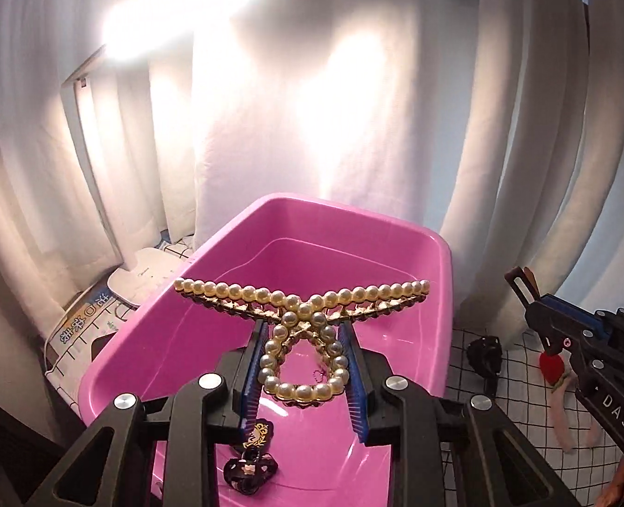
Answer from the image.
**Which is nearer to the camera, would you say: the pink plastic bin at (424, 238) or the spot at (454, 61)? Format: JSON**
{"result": "spot at (454, 61)"}

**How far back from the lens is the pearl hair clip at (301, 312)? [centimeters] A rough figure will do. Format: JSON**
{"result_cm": 11}

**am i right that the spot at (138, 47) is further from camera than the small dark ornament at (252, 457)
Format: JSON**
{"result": true}

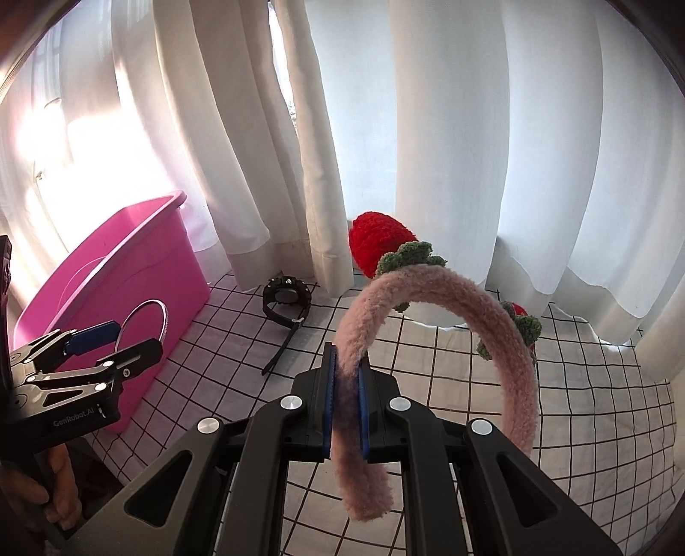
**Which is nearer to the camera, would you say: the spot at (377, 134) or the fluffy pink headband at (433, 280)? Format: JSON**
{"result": "fluffy pink headband at (433, 280)"}

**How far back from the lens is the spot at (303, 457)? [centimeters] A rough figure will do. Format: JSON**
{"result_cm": 6}

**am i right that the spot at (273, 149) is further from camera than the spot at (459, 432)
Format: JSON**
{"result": true}

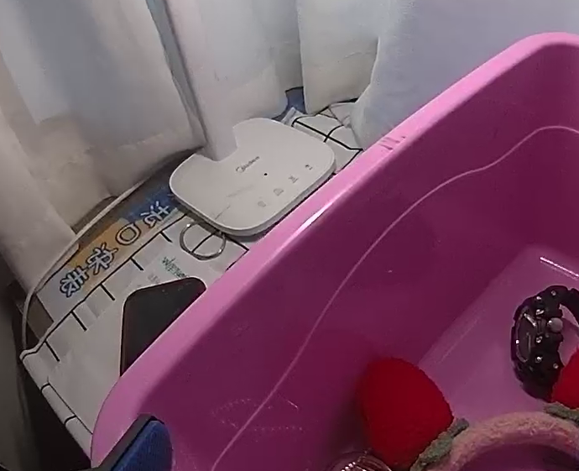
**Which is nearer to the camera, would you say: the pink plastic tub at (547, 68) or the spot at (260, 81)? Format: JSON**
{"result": "pink plastic tub at (547, 68)"}

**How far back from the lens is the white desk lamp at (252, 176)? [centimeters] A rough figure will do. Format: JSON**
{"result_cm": 50}

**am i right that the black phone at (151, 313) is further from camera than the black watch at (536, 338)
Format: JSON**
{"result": true}

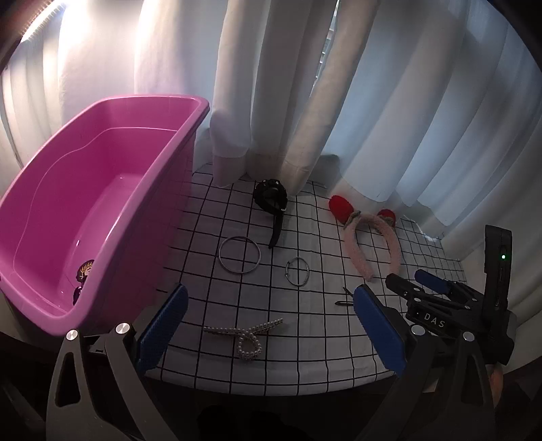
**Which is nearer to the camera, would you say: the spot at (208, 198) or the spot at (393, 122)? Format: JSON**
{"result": "spot at (393, 122)"}

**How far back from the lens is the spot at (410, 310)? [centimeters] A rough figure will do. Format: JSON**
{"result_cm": 14}

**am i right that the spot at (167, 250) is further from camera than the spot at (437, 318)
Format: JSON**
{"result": true}

